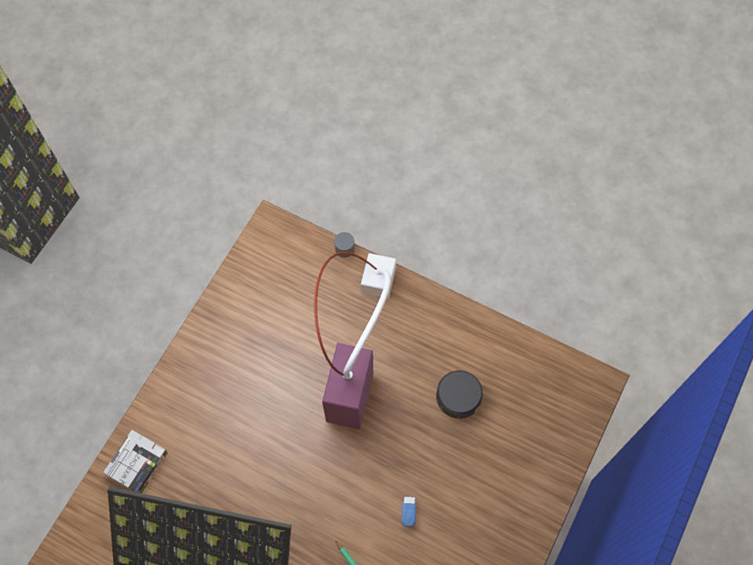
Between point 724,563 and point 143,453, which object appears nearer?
point 143,453

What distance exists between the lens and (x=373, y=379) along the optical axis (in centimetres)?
185.1

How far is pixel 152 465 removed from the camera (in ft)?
5.781

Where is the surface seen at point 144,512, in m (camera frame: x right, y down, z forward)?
(-0.381, 0.379, 1.616)

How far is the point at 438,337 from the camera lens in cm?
188.3

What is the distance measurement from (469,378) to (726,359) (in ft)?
1.629

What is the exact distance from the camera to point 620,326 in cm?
274.7

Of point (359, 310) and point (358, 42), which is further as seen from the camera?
point (358, 42)

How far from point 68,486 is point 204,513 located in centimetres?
113.3

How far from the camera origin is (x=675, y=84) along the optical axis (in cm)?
306.2

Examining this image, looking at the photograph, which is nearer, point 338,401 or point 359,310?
point 338,401

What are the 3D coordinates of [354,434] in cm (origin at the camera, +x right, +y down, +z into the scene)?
(-4.0, 28.0, 181.0)

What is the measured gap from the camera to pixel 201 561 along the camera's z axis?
5.450 feet

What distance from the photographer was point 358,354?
1651 mm

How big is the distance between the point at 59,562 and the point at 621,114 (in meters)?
2.099

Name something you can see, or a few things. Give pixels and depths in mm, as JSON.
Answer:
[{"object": "plug", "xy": [409, 512], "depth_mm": 1739}, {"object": "cylinder", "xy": [344, 244], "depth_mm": 1922}]

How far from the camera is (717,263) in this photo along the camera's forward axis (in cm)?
282.2

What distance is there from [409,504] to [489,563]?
0.170 meters
